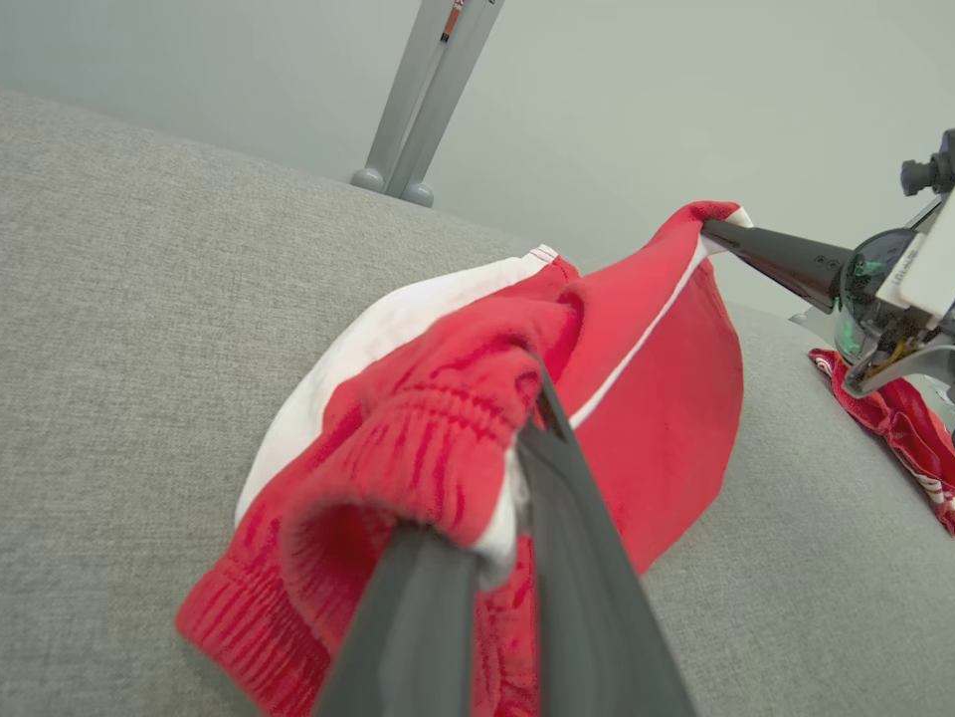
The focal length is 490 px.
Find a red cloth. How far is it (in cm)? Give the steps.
Location: (889, 411)
Edges: (892, 448), (933, 413)
Apparent span = √((933 − 892)² + (448 − 413)²) = 54 px
Real span ≈ 4.5 cm
Depth = focal length × real span / apparent span = 490 × 4.5 / 54 = 40.8 cm
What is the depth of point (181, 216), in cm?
22.2
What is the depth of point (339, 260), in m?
0.25
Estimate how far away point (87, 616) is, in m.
0.11
